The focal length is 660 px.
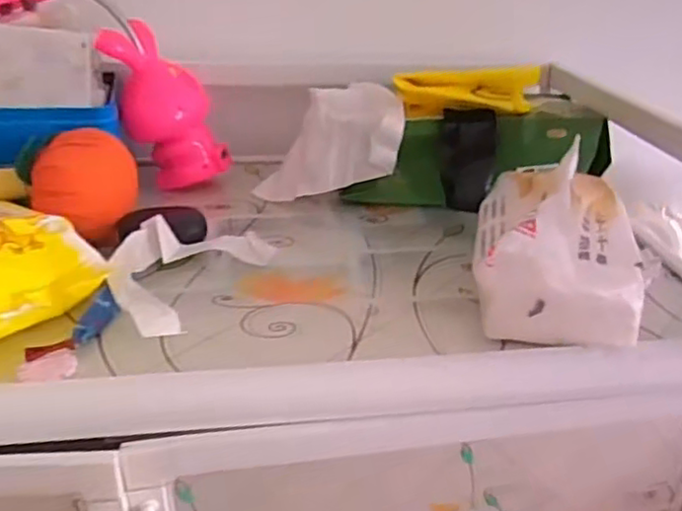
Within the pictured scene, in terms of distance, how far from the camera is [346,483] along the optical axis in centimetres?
37.8

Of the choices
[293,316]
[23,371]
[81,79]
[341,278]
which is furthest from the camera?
[81,79]

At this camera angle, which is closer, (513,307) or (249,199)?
(513,307)

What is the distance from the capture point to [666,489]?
42.2 centimetres

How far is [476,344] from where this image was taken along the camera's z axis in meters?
0.39

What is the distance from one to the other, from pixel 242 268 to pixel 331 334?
0.328 ft

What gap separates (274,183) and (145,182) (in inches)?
4.54

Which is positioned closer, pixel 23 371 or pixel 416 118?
pixel 23 371

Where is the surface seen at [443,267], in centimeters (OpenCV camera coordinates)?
(7.4, 0.9, 47.4)

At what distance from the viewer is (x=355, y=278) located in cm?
46.0

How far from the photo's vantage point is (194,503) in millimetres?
365

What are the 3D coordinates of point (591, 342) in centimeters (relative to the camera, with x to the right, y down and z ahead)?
(14.3, 5.0, 37.2)

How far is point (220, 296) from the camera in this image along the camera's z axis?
43.7cm

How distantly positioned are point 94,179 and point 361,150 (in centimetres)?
20.3

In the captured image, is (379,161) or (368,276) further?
(379,161)

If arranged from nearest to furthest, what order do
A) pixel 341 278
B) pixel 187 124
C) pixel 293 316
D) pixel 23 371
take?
pixel 23 371, pixel 293 316, pixel 341 278, pixel 187 124

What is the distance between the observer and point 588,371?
1.230ft

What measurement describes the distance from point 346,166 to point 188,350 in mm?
228

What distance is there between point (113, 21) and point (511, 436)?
1.479 ft

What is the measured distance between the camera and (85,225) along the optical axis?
1.524 feet

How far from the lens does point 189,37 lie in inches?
68.91

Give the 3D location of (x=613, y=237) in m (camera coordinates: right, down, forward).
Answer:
(0.168, -0.011, 0.403)

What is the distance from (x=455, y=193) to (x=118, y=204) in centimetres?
25.1
